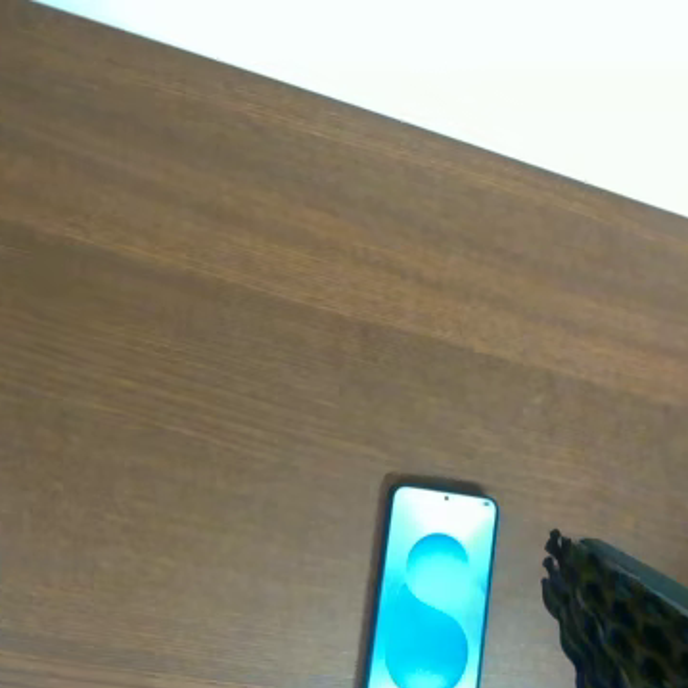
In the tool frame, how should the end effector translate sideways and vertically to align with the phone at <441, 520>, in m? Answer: Right: 0.107 m, then down: 0.212 m
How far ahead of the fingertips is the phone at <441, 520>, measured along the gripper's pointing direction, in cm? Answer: 24.8 cm
